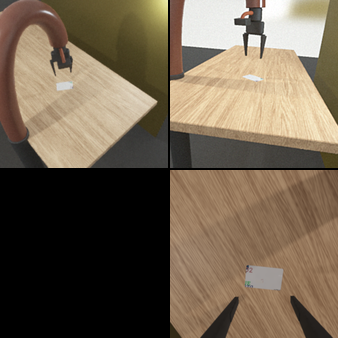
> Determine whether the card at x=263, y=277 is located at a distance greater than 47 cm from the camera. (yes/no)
no
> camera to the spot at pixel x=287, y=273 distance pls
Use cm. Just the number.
22.5
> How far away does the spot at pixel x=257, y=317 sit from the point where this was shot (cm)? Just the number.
24.9
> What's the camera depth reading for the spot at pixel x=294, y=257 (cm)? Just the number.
21.8
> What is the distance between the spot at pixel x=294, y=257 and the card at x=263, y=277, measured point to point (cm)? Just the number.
8.4
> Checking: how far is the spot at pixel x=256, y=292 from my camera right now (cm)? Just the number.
23.9
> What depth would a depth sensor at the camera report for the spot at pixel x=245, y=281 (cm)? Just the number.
23.8
